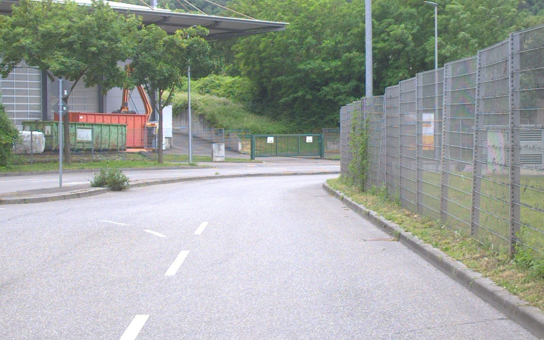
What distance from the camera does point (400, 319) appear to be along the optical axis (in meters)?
10.1

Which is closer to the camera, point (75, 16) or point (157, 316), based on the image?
point (157, 316)

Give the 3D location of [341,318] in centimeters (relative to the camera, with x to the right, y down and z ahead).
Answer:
(60, 128, 1010)

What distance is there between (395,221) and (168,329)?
11.0m

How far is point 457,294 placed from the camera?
37.8ft

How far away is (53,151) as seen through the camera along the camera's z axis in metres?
66.2

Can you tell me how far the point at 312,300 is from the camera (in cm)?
1118

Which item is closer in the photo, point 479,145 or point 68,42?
point 479,145

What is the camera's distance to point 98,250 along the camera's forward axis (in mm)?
15854

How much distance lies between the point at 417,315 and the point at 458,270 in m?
3.11

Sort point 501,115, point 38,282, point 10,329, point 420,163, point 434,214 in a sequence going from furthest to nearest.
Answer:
point 420,163
point 434,214
point 501,115
point 38,282
point 10,329

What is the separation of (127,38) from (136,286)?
46372 mm

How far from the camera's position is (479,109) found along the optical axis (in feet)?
51.7

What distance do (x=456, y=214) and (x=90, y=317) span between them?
341 inches

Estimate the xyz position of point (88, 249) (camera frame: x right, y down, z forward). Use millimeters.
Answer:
(-2528, 1093, 16009)

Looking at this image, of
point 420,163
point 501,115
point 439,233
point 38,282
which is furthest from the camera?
point 420,163

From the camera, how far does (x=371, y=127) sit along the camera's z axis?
31.1 metres

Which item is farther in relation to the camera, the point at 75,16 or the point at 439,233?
the point at 75,16

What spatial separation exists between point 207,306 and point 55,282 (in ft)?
7.84

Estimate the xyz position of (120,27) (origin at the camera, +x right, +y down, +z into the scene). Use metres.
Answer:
(-7.60, -7.07, 58.13)

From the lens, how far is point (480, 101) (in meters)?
15.7

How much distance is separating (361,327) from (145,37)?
190ft

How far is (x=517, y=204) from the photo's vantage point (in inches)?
510
